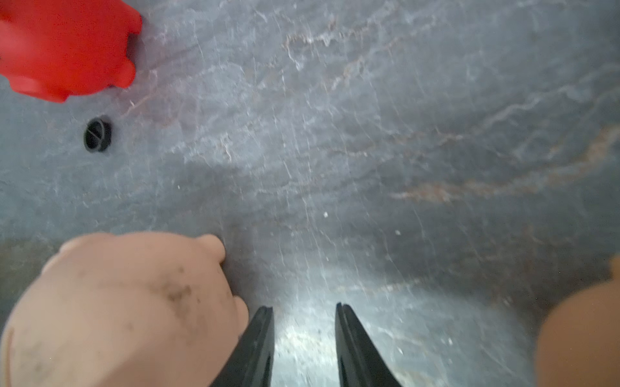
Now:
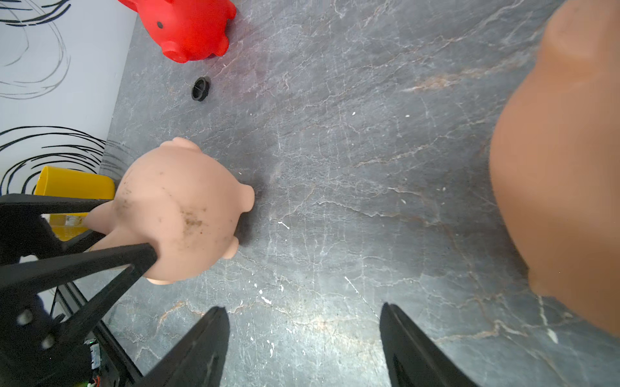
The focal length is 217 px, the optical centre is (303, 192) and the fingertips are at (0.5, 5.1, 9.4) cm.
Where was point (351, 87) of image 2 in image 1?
[320, 176]
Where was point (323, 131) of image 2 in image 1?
[285, 232]
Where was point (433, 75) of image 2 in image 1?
[428, 182]
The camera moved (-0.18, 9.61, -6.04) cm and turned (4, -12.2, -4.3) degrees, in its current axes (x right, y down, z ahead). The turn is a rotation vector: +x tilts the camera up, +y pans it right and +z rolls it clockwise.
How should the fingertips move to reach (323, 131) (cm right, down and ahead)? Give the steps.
In image 1: (285, 232)
Lens distortion: small
Corrected for the turn = (285, 232) rotated by (-4, 12.2, 4.3) degrees = (328, 248)
Shift in y = 248 - 131 = 117 px
Pixels from centre = 248 - 192 = 56 px
Depth = (focal length * move down - pixels from centre * move ahead) / shift = (217 * 9.61 - 56 * (-6.04)) / 117 = (2085.37 - (-338.24)) / 117 = 2423.61 / 117 = 20.7 cm
Right of the camera: about 1.9 cm
Down from the camera: about -5.5 cm
Offset = (right, down, depth) - fingertips = (1.9, -5.5, 20.7) - (0.5, 5.1, 9.4) = (1.4, -10.6, 11.3) cm
Between the fingers? no
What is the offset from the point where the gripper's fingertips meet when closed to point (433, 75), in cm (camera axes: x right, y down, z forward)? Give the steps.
In image 1: (428, 182)
Lens distortion: small
Corrected for the turn = (428, 182) rotated by (-4, 12.2, 4.3) degrees = (499, 210)
Shift in y = 210 - 75 = 135 px
Pixels from centre = 210 - 192 = 18 px
Depth = (focal length * move down - pixels from centre * move ahead) / shift = (217 * 9.61 - 18 * (-6.04)) / 135 = (2085.37 - (-108.72)) / 135 = 2194.09 / 135 = 16.3 cm
Right of the camera: about 9.8 cm
Down from the camera: about -8.2 cm
Offset = (right, down, depth) - fingertips = (9.8, -8.2, 16.3) - (0.5, 5.1, 9.4) = (9.3, -13.3, 6.9) cm
Between the fingers? no
